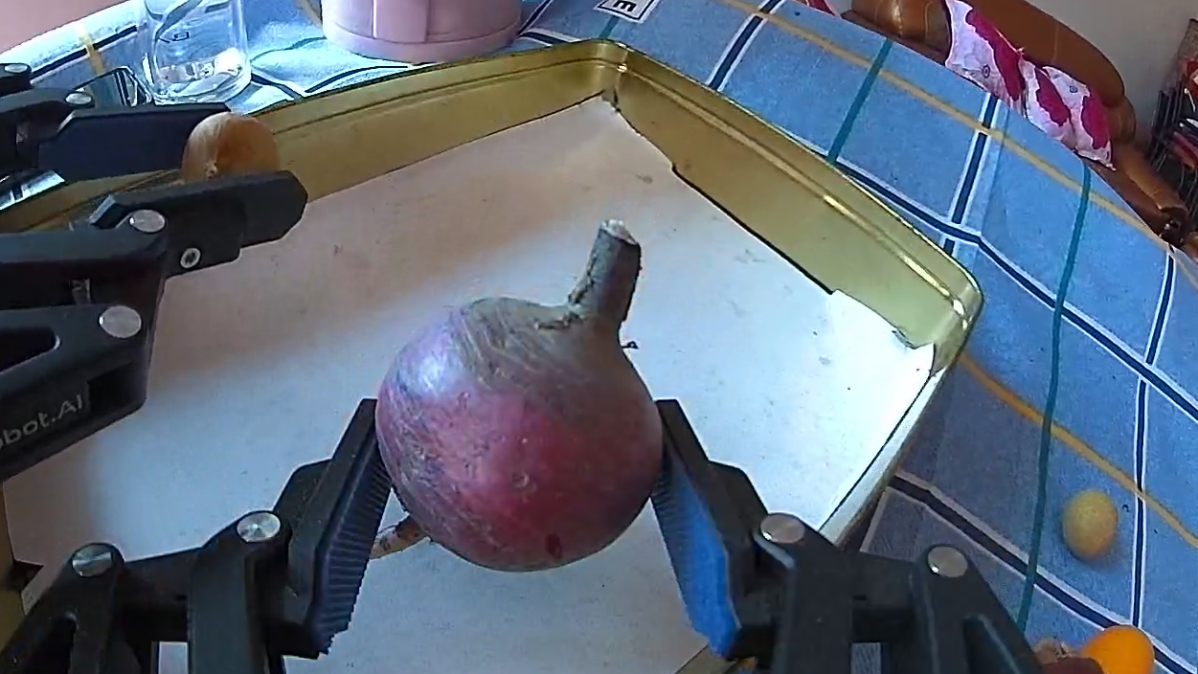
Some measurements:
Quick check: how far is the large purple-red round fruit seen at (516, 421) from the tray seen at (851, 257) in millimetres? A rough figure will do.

168

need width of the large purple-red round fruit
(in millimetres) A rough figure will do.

44

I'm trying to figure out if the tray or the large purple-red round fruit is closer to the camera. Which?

large purple-red round fruit

